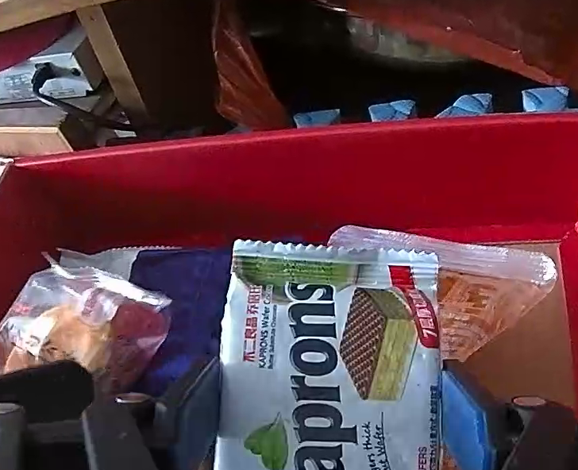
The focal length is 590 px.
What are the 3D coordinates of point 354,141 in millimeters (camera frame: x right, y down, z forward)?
(26, -37, 233)

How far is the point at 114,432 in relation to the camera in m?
0.084

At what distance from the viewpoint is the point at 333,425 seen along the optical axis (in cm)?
13.0

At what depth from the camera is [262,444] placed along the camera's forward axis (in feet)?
0.426

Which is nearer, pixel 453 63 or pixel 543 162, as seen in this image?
pixel 543 162

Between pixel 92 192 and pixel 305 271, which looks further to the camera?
pixel 92 192

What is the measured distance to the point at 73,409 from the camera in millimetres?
146

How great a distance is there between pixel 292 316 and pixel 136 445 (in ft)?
0.219

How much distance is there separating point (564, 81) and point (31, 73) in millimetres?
338

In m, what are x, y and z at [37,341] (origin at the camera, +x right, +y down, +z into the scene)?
(-0.097, 0.041, 0.211)

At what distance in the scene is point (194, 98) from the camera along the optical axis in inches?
15.34

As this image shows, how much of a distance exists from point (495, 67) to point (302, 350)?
285mm

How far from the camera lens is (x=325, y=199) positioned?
0.260 meters

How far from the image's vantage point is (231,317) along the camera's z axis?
143 mm

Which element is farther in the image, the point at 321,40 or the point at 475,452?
the point at 321,40

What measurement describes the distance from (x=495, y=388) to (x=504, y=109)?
18.5 cm

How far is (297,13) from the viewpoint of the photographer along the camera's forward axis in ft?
1.168

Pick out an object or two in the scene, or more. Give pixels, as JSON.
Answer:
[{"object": "orange packet", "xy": [488, 294]}]
